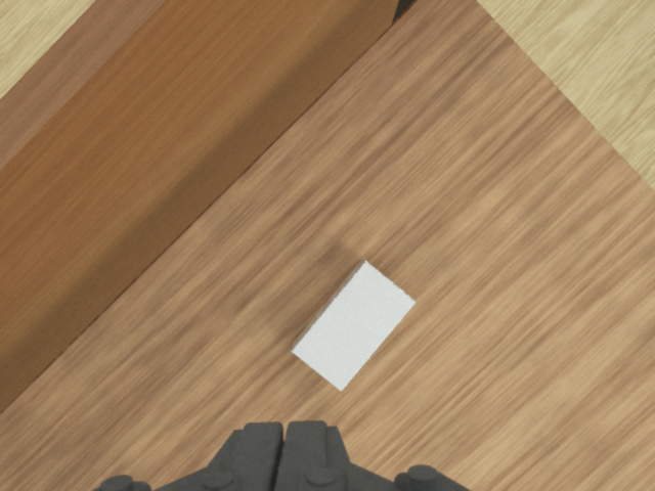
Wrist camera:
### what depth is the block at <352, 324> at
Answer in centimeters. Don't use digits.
Thirty-five centimetres.

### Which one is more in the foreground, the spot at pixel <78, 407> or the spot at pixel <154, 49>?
The spot at pixel <154, 49>.

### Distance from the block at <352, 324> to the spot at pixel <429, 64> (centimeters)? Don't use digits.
Twenty centimetres.

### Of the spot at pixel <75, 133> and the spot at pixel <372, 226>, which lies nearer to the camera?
The spot at pixel <75, 133>.

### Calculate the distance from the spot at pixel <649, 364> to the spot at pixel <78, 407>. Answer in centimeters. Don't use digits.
Forty-five centimetres.

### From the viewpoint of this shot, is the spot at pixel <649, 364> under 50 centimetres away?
Yes.

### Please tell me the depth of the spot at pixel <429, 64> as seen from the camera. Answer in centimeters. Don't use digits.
Thirty-six centimetres.

